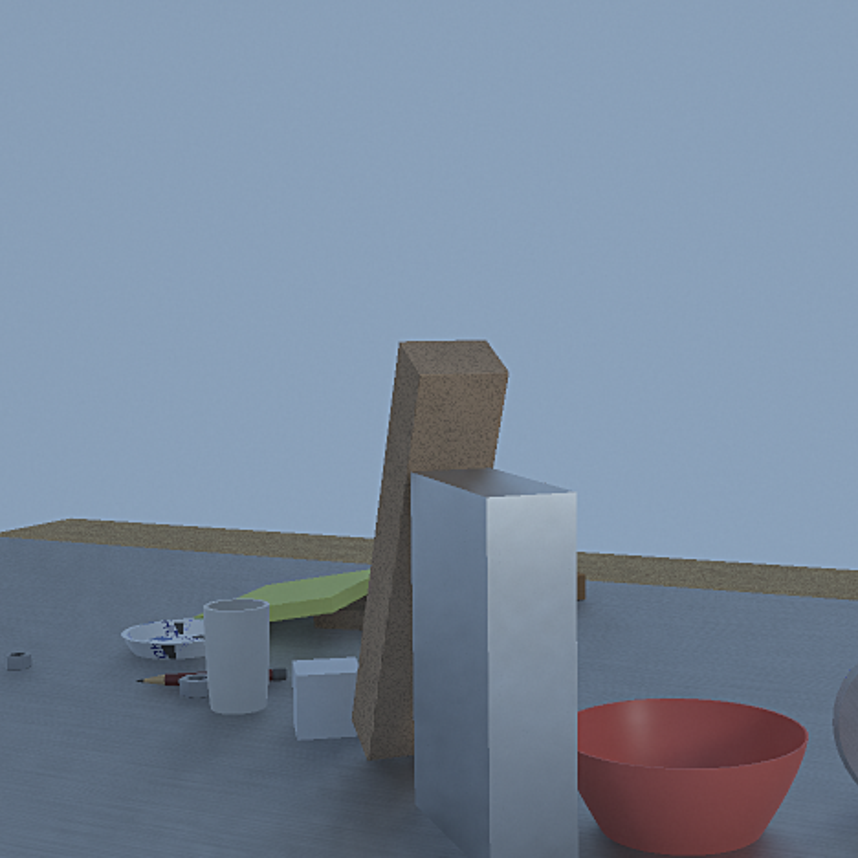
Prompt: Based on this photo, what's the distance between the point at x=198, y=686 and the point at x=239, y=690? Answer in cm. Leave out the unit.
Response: 5

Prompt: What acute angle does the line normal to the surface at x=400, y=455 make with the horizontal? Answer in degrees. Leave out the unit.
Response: 1

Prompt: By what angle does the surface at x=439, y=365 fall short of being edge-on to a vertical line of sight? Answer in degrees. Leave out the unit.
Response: 64

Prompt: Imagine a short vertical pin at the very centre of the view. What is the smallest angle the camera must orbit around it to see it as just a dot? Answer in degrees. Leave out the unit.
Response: 85

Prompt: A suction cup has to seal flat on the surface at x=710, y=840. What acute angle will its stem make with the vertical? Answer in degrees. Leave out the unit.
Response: 60

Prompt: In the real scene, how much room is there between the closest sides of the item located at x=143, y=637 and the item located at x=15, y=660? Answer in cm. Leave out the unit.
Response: 6

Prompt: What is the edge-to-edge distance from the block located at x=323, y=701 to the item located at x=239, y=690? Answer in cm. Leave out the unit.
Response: 3

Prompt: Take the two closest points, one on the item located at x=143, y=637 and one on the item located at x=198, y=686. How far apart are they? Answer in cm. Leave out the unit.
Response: 8

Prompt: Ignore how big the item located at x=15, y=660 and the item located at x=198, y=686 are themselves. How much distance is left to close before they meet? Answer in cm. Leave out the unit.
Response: 14

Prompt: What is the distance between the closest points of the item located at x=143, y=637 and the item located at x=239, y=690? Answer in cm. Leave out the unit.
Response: 11

